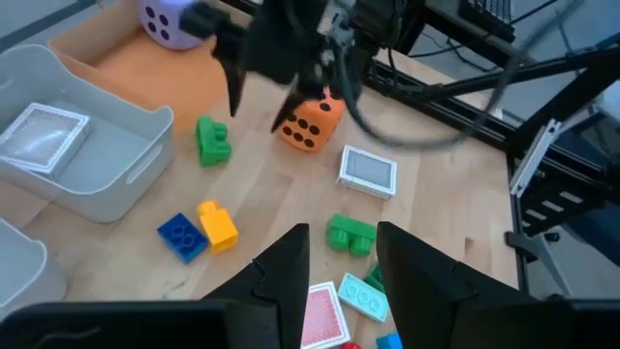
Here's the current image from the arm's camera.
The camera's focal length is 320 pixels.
A card covers exactly one half of the image, left or right. Which half must it be if the green block @ [211, 131] is hidden?
Left.

Sorting the purple die @ [162, 15] and the green block @ [211, 131] by pixel row counted from the top, largest first, which ends up first in the list: the green block @ [211, 131] or the purple die @ [162, 15]?
The green block.

